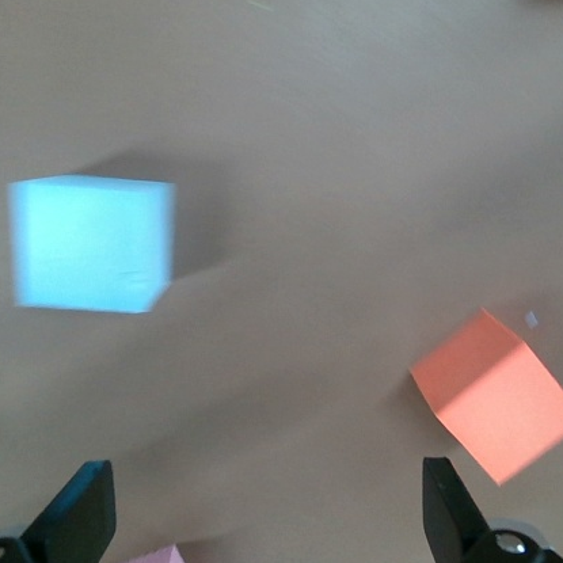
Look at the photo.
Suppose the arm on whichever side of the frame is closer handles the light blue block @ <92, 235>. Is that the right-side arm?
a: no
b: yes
a: no
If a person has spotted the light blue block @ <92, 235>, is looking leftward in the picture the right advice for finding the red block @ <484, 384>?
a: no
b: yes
a: no
